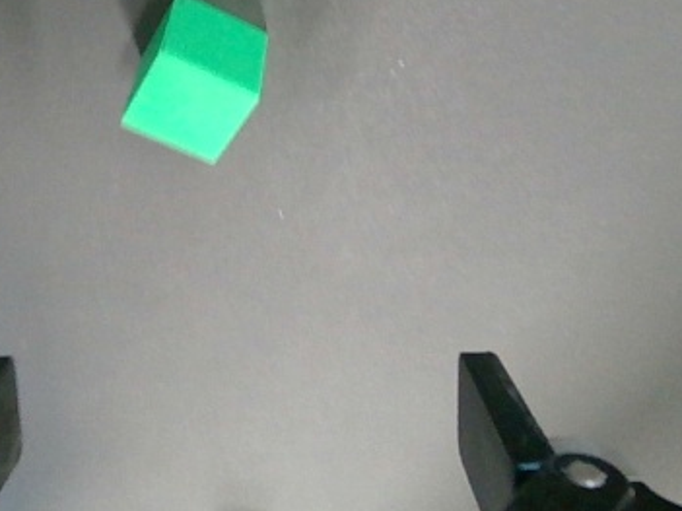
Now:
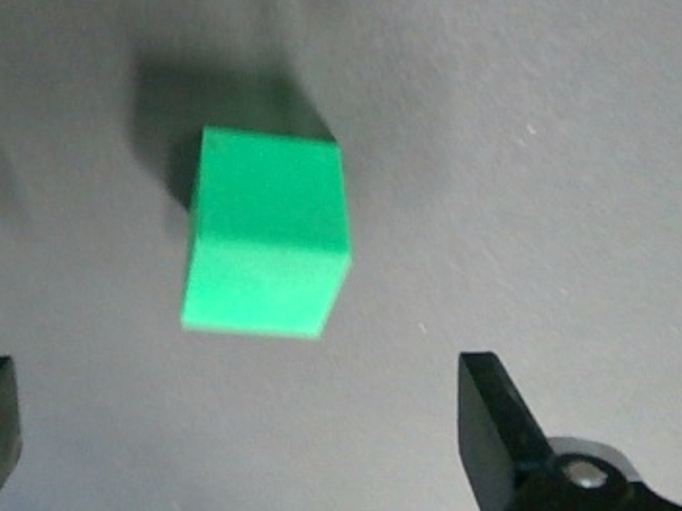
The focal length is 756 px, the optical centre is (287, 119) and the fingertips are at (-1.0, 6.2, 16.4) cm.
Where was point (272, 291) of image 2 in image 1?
[194, 111]
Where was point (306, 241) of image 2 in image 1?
[231, 78]
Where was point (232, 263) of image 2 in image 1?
[173, 79]
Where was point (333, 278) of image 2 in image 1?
[240, 115]
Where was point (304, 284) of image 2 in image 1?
[218, 112]
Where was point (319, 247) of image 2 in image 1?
[239, 84]
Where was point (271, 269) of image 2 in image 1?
[200, 90]
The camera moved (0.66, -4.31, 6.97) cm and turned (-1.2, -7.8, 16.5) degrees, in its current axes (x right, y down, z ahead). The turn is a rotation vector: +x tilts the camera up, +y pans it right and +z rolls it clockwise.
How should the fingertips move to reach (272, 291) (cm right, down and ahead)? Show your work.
Same point in image 1: (194, 111)
Lens distortion: small
Corrected for the turn = (194, 111) rotated by (1.2, 7.8, -16.5) degrees = (295, 107)
Parallax in y = 107 - 291 = -184 px
Pixels from centre = 107 - 119 = -12 px
Depth = (focal length * move down - pixels from centre * move ahead) / parallax = (756 * (-4.31) - (-12) * 6.97) / (-184) = (-3258.36 - (-83.64)) / (-184) = -3174.72 / (-184) = 17.3 cm
Right of the camera = (x - centre x) * depth / focal length = (272 - 287) * 17.3 / 756 = -0.3 cm
Down from the camera = (y - centre y) * depth / focal length = (291 - 119) * 17.3 / 756 = 3.9 cm
Offset = (right, down, depth) - fingertips = (-0.3, 3.9, 17.3) - (-1.0, 6.2, 16.4) = (0.7, -2.3, 0.9) cm
Between the fingers? no
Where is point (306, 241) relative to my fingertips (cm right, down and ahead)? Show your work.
Same point in image 1: (231, 78)
Lens distortion: small
Corrected for the turn = (231, 78) rotated by (1.2, 7.8, -16.5) degrees = (321, 65)
Parallax in y = 65 - 241 = -176 px
Pixels from centre = 65 - 119 = -54 px
Depth = (focal length * move down - pixels from centre * move ahead) / parallax = (756 * (-4.31) - (-54) * 6.97) / (-176) = (-3258.36 - (-376.38)) / (-176) = -2881.98 / (-176) = 16.4 cm
Right of the camera = (x - centre x) * depth / focal length = (306 - 287) * 16.4 / 756 = 0.4 cm
Down from the camera = (y - centre y) * depth / focal length = (241 - 119) * 16.4 / 756 = 2.6 cm
Offset = (right, down, depth) - fingertips = (0.4, 2.6, 16.4) - (-1.0, 6.2, 16.4) = (1.4, -3.6, 0.0) cm
Between the fingers? no
